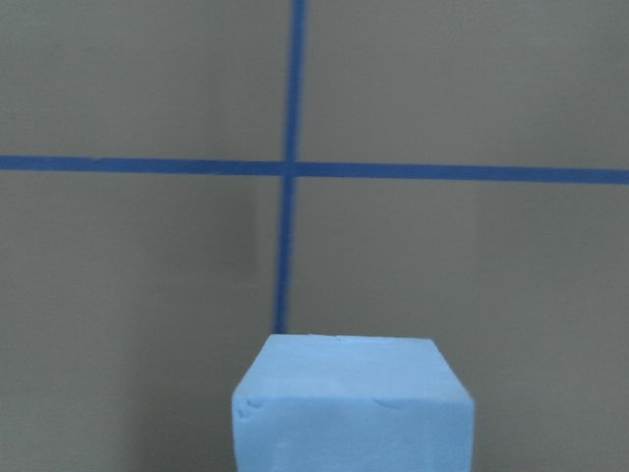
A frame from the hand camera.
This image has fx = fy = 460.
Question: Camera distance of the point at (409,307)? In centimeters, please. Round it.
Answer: 33 cm

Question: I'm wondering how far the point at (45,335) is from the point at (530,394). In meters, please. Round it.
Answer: 0.35 m

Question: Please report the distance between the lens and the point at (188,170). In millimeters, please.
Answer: 322 mm

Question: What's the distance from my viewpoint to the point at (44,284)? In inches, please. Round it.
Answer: 13 in

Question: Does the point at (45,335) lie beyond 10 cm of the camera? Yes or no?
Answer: yes

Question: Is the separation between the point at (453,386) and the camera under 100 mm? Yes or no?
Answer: no

